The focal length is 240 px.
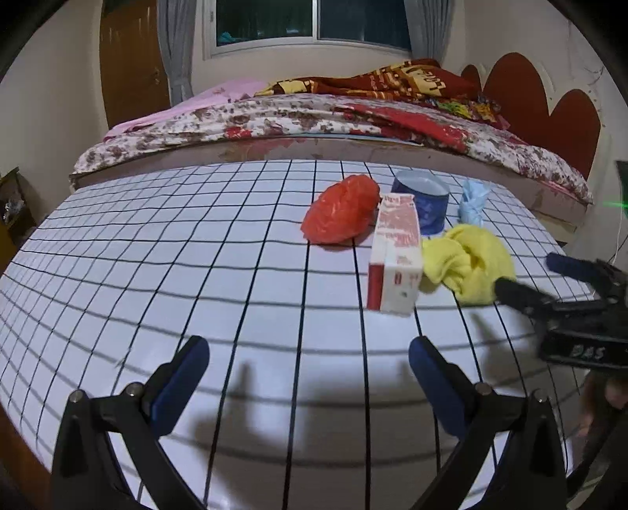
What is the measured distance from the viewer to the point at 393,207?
19.8 cm

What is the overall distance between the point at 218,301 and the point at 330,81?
146.9cm

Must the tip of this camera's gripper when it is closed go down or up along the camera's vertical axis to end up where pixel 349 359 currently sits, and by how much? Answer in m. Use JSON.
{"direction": "down", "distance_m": 0.028}

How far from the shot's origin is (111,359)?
0.453ft

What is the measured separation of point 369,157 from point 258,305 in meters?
0.415

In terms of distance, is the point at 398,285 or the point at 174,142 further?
the point at 174,142

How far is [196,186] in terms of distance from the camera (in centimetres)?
35.1

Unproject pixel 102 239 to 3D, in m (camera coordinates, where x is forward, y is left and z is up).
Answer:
(0.254, 0.298, 0.041)

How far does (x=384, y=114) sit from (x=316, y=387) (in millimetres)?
510

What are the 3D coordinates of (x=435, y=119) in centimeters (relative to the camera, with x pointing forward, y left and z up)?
(49.3, -35.3, 40.6)

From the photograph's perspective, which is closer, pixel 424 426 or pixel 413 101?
pixel 424 426

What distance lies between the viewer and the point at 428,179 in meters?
0.251

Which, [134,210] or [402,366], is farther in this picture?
[134,210]

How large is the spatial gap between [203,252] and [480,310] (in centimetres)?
27.8

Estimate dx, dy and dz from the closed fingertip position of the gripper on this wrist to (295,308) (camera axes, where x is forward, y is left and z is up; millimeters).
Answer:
(54, 8, 3)

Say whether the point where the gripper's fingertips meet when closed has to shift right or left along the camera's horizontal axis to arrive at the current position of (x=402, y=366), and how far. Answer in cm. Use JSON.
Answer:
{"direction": "right", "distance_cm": 6.7}

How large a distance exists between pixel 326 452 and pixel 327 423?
0.061ft

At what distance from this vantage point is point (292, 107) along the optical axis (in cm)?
42.6

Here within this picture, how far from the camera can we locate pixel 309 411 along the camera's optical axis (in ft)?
0.418

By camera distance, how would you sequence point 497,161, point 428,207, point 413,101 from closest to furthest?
point 428,207 < point 497,161 < point 413,101

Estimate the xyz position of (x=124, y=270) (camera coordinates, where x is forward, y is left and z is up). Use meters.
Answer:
(0.212, 0.203, -0.003)

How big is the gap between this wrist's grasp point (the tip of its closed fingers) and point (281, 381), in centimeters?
4.3

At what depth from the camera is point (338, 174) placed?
36.9cm

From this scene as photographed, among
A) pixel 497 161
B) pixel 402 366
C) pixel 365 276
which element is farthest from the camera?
pixel 497 161

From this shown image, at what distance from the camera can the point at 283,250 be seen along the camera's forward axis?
0.772ft

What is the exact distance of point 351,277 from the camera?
0.209m

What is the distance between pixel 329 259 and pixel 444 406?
0.172 meters
